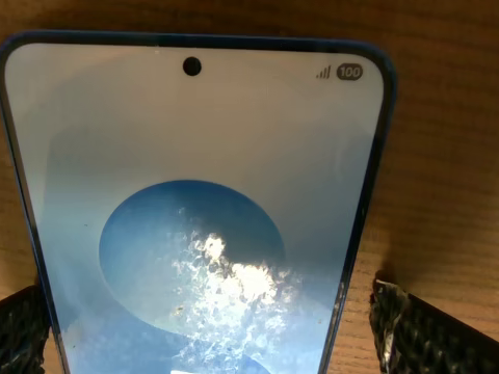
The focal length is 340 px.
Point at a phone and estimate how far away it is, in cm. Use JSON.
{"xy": [198, 139], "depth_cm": 6.7}
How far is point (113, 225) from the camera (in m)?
0.075
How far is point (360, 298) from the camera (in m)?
0.094
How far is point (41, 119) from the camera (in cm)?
6.7
